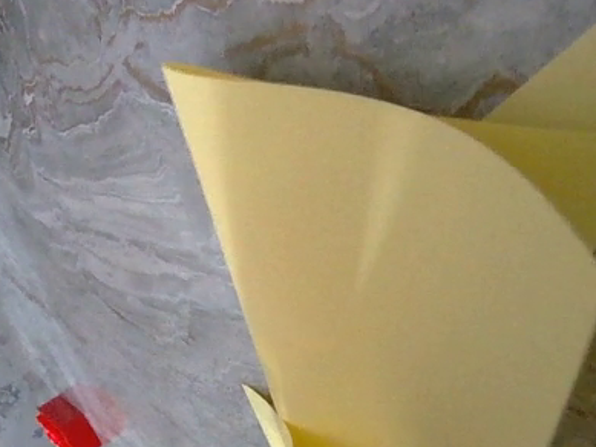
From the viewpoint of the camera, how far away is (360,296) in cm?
8.0

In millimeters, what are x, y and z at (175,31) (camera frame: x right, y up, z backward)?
(-23, 36, -116)

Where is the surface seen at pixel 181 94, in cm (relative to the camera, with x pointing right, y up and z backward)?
(-2.0, 2.2, -10.5)

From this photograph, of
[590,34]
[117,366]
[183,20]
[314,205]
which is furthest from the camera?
[117,366]

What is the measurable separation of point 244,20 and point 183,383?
0.511ft

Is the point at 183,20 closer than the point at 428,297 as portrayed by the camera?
No

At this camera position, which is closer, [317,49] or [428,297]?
[428,297]

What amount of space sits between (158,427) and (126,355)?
46 mm

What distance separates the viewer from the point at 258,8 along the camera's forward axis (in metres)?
0.095

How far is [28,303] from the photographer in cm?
39.0

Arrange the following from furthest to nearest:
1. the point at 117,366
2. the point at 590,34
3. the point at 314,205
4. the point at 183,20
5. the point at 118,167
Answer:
1. the point at 117,366
2. the point at 118,167
3. the point at 183,20
4. the point at 314,205
5. the point at 590,34

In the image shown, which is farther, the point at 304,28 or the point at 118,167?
the point at 118,167

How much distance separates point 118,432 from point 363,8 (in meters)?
0.361

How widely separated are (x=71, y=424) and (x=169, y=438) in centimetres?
20.8

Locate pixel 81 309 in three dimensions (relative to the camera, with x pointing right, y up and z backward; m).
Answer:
(-0.101, -0.041, -0.288)

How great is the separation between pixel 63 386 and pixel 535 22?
466mm

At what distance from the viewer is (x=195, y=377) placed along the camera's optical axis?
0.207 m

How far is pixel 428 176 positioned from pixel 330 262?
2.2 cm

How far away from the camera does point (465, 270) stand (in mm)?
63

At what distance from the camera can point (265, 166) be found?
0.296 feet

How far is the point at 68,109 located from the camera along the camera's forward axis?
177 mm

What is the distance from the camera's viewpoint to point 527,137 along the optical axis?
2.54 inches

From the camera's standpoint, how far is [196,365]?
199mm
